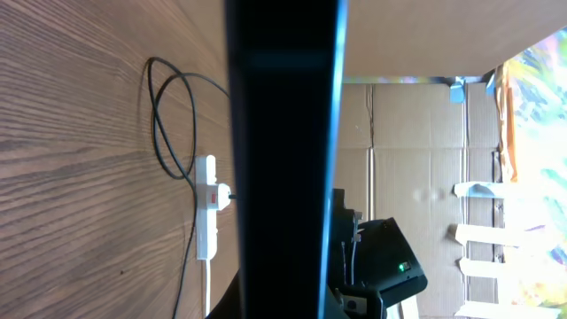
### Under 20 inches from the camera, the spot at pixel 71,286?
Yes

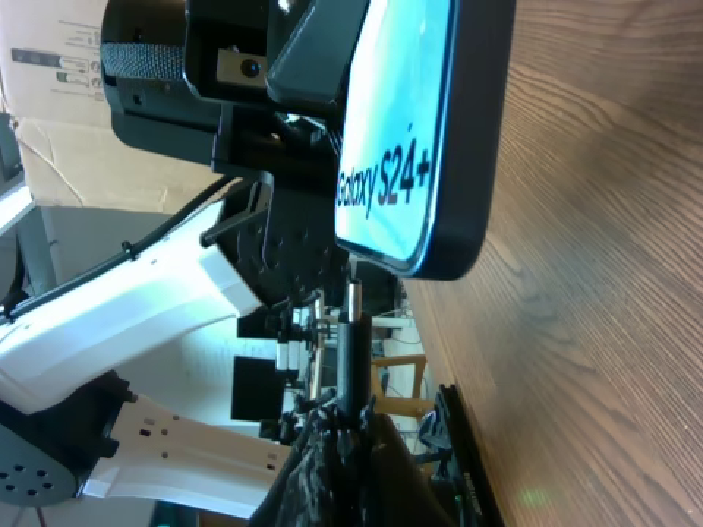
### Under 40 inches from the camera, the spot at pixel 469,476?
Yes

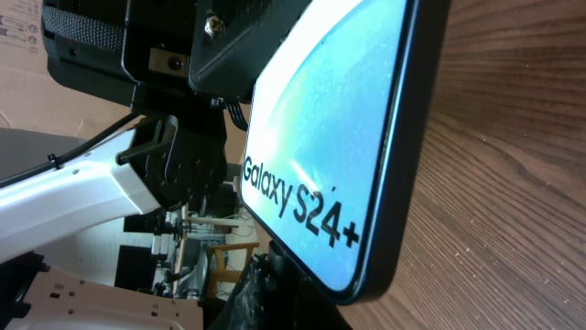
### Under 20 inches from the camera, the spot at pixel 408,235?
Yes

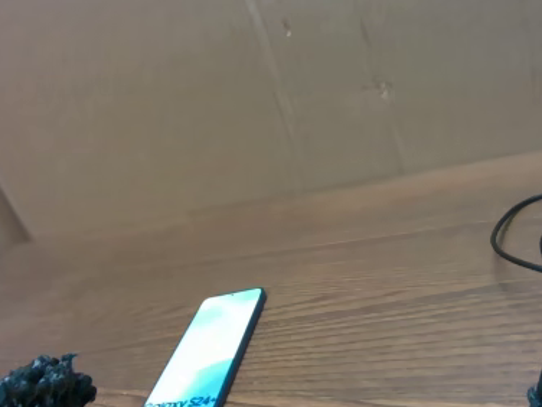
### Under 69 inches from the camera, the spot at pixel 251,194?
Yes

